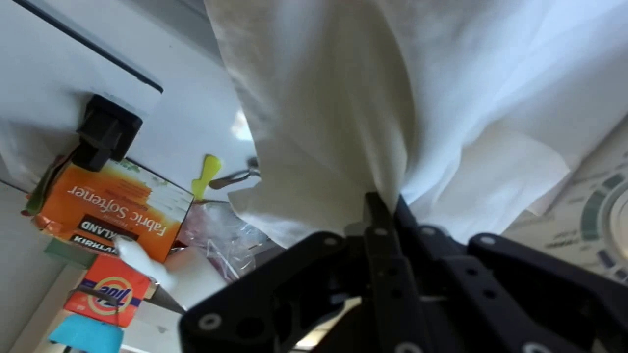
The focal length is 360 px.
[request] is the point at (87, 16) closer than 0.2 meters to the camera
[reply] No
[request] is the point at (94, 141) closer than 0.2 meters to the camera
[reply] No
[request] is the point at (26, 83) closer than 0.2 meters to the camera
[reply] No
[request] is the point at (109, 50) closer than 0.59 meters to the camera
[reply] Yes
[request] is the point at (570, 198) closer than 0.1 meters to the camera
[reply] No
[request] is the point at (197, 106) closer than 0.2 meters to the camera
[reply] No
